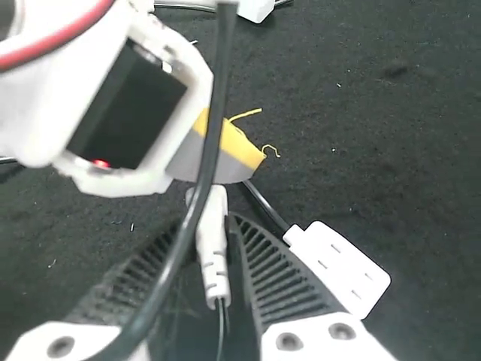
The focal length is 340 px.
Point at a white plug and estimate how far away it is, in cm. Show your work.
Position in the image: (213, 259)
Edge pixels: (196, 248), (226, 247)
Apparent size = √((226 − 196)² + (248 − 247)²) = 30 px
Physical size ≈ 1.0 cm
Depth = focal length × physical size / apparent size = 340 × 1.0 / 30 = 11.3 cm
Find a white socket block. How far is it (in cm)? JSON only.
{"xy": [339, 267], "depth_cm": 17.5}
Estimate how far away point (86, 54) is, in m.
0.078
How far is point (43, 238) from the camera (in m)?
0.201
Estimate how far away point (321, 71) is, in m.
0.280
